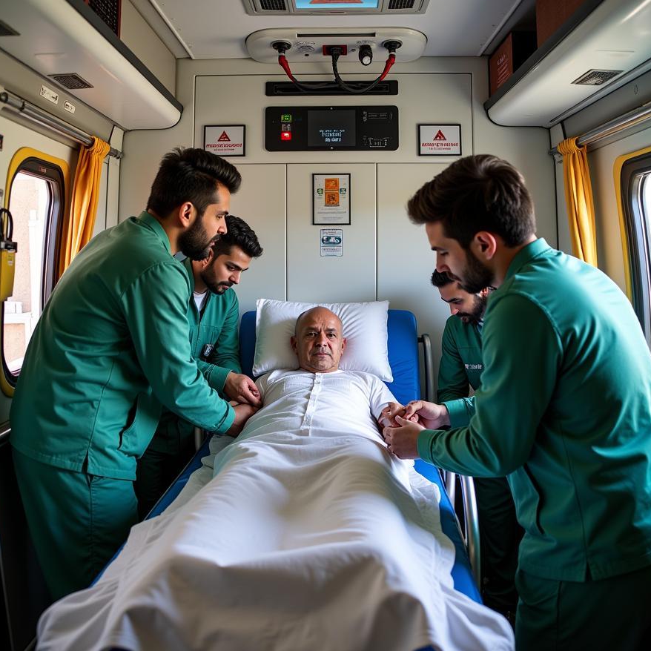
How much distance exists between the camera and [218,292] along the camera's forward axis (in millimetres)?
3621

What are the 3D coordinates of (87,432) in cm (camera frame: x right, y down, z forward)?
(-106, 48, 243)

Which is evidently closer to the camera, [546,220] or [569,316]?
[569,316]

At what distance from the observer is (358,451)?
2224 millimetres

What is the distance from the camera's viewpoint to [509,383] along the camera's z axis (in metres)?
1.66

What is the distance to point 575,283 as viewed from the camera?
1.74 meters

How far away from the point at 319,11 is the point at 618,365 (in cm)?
285

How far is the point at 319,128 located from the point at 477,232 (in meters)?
2.68

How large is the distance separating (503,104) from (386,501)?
120 inches

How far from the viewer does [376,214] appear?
4.22 m

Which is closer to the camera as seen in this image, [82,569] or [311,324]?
[82,569]

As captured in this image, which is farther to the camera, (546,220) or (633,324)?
(546,220)

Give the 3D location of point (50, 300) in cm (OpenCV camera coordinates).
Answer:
(-130, -12, 259)

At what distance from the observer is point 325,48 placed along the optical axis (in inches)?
154

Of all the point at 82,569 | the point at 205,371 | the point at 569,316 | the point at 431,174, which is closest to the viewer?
the point at 569,316

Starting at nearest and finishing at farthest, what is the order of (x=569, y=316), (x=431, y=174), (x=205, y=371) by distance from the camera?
(x=569, y=316) < (x=205, y=371) < (x=431, y=174)

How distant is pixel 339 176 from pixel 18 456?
2.87 meters

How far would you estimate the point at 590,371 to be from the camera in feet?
5.47

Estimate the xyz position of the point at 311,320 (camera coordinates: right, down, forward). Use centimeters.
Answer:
(-9, -3, 354)

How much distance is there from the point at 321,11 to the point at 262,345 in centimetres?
212

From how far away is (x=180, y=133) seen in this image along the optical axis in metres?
4.26

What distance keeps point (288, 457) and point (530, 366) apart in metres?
1.12

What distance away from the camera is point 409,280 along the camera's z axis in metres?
4.23
